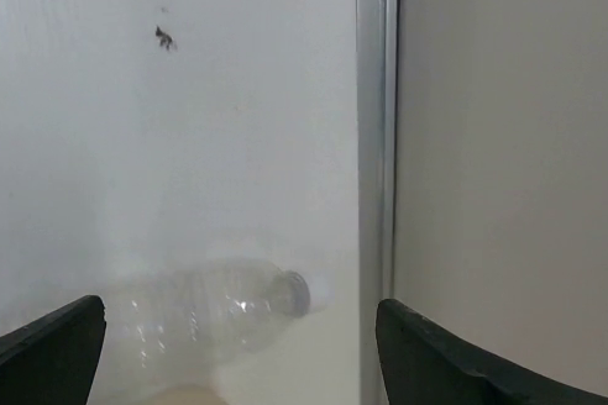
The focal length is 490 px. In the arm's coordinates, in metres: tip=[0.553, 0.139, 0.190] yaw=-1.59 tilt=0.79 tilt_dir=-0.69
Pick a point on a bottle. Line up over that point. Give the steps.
Bottle: pixel (176, 324)
Spot straight below the gripper: (97, 210)
Offset right in the picture: about 0.045 m
Offset up in the picture: about -0.084 m
Picture right, in the arm's axes = (cos(yaw), sin(yaw)) = (cos(-1.59), sin(-1.59)) = (-0.019, -1.000)
Picture up, in the arm's axes = (-sin(yaw), cos(yaw)) = (1.000, -0.019)
Move = offset right * picture right + offset up * picture up = 0.045 * (-0.019, -1.000) + (-0.084) * (1.000, -0.019) = (-0.085, -0.043) m
New position = tip + move = (0.553, 0.139) + (-0.085, -0.043) = (0.468, 0.096) m
Distance to move = sqrt((-0.085)^2 + (-0.043)^2) = 0.095 m
Lined up already (within 0.02 m)? 0.095 >= 0.02, so no
